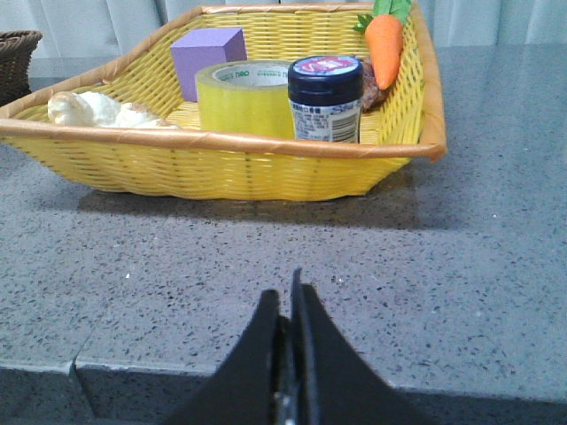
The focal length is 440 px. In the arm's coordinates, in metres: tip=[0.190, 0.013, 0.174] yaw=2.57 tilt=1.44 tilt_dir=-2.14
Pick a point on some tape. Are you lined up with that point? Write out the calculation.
Tape: pixel (244, 99)
Where the gripper would land, going straight down: below the picture
Offset right in the picture ≈ -0.032 m
Offset up in the picture ≈ 0.239 m
Picture right, in the arm's axes = (cos(yaw), sin(yaw)) = (cos(2.57), sin(2.57)) = (-0.841, 0.541)
Picture up, in the arm's axes = (-sin(yaw), cos(yaw)) = (-0.541, -0.841)
Move = offset right × picture right + offset up × picture up = -0.032 × (-0.841, 0.541) + 0.239 × (-0.541, -0.841) = (-0.102, -0.218) m
Target = tip + move = (0.190, 0.013) + (-0.102, -0.218) = (0.088, -0.205) m
Length of the move = √((-0.102)² + (-0.218)²) = 0.241 m
Lined up (within 0.02 m)? 0.241 ≥ 0.02, so no
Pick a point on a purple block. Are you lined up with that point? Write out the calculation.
Purple block: pixel (208, 57)
Where the gripper would land, going straight down: below the picture
Offset right in the picture ≈ -0.077 m
Offset up in the picture ≈ 0.371 m
Picture right, in the arm's axes = (cos(yaw), sin(yaw)) = (cos(2.57), sin(2.57)) = (-0.841, 0.541)
Picture up, in the arm's axes = (-sin(yaw), cos(yaw)) = (-0.541, -0.841)
Move = offset right × picture right + offset up × picture up = -0.077 × (-0.841, 0.541) + 0.371 × (-0.541, -0.841) = (-0.136, -0.354) m
Target = tip + move = (0.190, 0.013) + (-0.136, -0.354) = (0.054, -0.341) m
Length of the move = √((-0.136)² + (-0.354)²) = 0.379 m
Lined up (within 0.02 m)? 0.379 ≥ 0.02, so no
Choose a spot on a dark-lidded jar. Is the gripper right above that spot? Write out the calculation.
Dark-lidded jar: pixel (325, 98)
Where the gripper would land, going straight down: below the picture
Offset right in the picture ≈ 0.024 m
Offset up in the picture ≈ 0.172 m
Picture right, in the arm's axes = (cos(yaw), sin(yaw)) = (cos(2.57), sin(2.57)) = (-0.841, 0.541)
Picture up, in the arm's axes = (-sin(yaw), cos(yaw)) = (-0.541, -0.841)
Move = offset right × picture right + offset up × picture up = 0.024 × (-0.841, 0.541) + 0.172 × (-0.541, -0.841) = (-0.113, -0.132) m
Target = tip + move = (0.190, 0.013) + (-0.113, -0.132) = (0.077, -0.119) m
Length of the move = √((-0.113)² + (-0.132)²) = 0.174 m
Lined up (within 0.02 m)? 0.174 ≥ 0.02, so no
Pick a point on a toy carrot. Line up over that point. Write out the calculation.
Toy carrot: pixel (385, 45)
Where the gripper would land, going straight down: below the picture
Offset right in the picture ≈ 0.099 m
Offset up in the picture ≈ 0.362 m
Picture right, in the arm's axes = (cos(yaw), sin(yaw)) = (cos(2.57), sin(2.57)) = (-0.841, 0.541)
Picture up, in the arm's axes = (-sin(yaw), cos(yaw)) = (-0.541, -0.841)
Move = offset right × picture right + offset up × picture up = 0.099 × (-0.841, 0.541) + 0.362 × (-0.541, -0.841) = (-0.279, -0.251) m
Target = tip + move = (0.190, 0.013) + (-0.279, -0.251) = (-0.089, -0.238) m
Length of the move = √((-0.279)² + (-0.251)²) = 0.375 m
Lined up before moving (within 0.02 m)? 0.375 ≥ 0.02, so no
